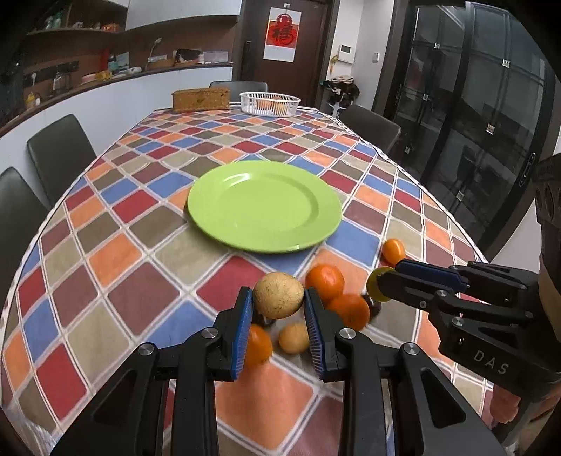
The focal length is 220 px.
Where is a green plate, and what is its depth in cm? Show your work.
Location: (256, 206)
Edge pixels: (188, 198), (341, 215)
Span in pixels = √((341 − 188)² + (215 − 198)²) = 154 px
Real span ≈ 21.5 cm
Distance = focal length × real span ÷ span in pixels = 220 × 21.5 ÷ 154 = 30.7 cm
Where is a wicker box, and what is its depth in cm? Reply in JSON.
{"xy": [211, 99], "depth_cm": 75.5}
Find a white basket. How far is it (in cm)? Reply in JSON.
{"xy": [258, 103], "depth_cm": 73.6}
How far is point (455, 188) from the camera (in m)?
1.035
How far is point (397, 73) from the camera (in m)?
1.254
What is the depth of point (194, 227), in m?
0.268
